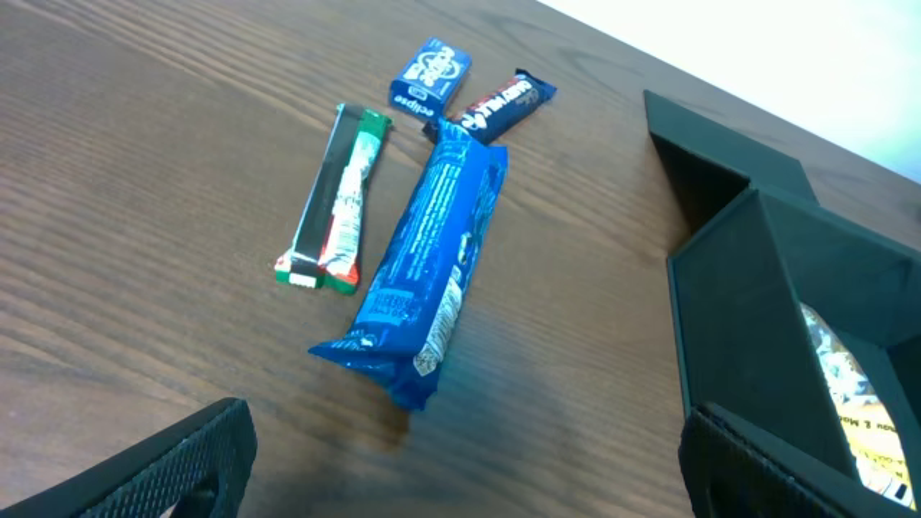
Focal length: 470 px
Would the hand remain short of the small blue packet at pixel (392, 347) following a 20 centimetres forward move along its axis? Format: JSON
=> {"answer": false}
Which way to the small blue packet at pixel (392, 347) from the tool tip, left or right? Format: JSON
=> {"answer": "left"}
